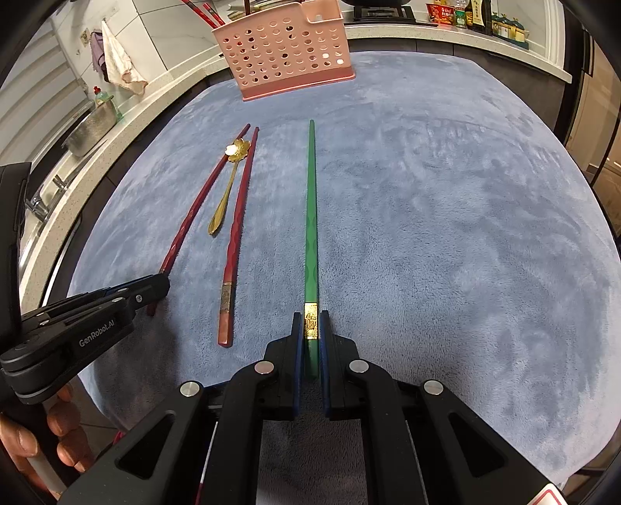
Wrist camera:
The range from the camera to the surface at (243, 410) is 5.4 centimetres.
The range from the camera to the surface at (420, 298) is 11.7 centimetres.
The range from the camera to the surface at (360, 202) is 15.9 centimetres.
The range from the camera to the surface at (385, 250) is 13.6 centimetres.
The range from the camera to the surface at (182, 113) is 40.2 centimetres.
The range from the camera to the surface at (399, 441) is 4.3 centimetres.
